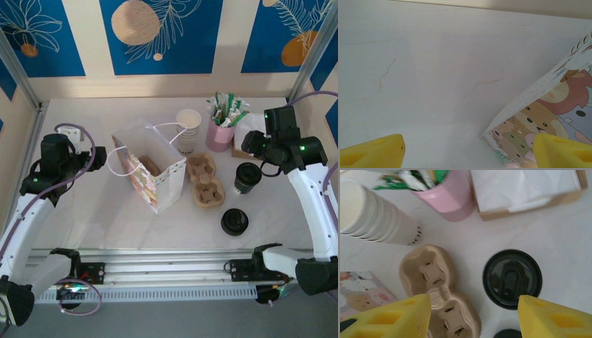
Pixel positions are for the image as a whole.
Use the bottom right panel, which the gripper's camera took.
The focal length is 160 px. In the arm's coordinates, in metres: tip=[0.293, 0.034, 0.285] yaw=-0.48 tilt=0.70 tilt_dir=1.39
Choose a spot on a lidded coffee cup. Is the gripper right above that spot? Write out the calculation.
Lidded coffee cup: pixel (512, 278)
Where the gripper would land: (499, 286)
Offset right in the image ≈ 0.019 m
Offset up in the image ≈ 0.012 m
Image right, in the arm's axes = (cos(yaw), sin(yaw)) = (cos(-0.48), sin(-0.48)) = (0.887, -0.462)
Image up, in the arm's axes = (-sin(yaw), cos(yaw)) = (0.462, 0.887)
Move = offset right × image right + offset up × image up = 0.019 × (0.887, -0.462) + 0.012 × (0.462, 0.887) = (0.022, 0.002) m
Goal = tip + move = (0.293, 0.034) + (0.022, 0.002) = (0.315, 0.036) m
Length of the move = √(0.022² + 0.002²) = 0.022 m
Lined up (within 0.02 m)? 0.022 ≥ 0.02, so no
